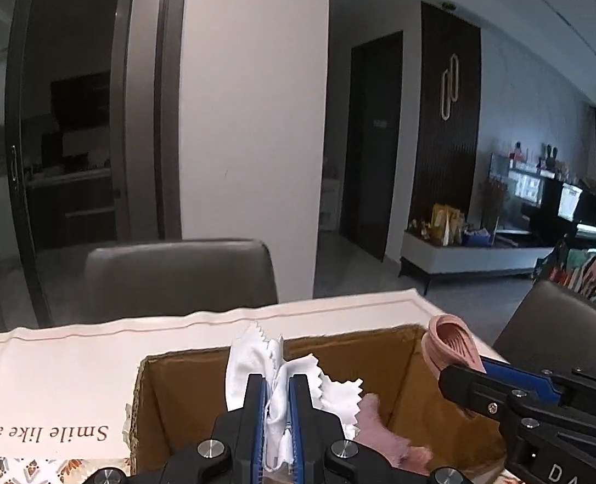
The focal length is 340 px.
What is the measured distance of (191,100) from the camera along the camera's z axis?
3.791ft

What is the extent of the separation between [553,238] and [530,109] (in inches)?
53.96

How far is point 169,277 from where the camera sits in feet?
1.867

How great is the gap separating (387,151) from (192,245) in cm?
255.1

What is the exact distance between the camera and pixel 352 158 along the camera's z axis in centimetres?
341.2

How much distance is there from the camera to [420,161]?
95.33 inches

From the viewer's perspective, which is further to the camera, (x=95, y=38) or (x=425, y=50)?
(x=95, y=38)

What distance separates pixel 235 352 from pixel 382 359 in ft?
0.575

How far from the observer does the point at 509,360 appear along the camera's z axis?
0.493 meters

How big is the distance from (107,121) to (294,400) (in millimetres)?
3468

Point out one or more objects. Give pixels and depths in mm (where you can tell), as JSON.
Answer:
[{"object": "white cloth", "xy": [263, 370]}, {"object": "open cardboard box", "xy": [395, 359], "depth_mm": 275}]

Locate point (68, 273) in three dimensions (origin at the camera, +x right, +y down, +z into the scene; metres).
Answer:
(-1.854, 0.184, 2.285)

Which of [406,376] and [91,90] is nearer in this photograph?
[406,376]

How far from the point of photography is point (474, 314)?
6.926ft

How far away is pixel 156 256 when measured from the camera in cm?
56.9

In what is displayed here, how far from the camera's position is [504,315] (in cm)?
211.6

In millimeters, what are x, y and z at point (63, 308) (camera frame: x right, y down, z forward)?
(-1528, 378, 1787)

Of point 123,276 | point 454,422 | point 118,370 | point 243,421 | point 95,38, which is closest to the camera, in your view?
point 243,421
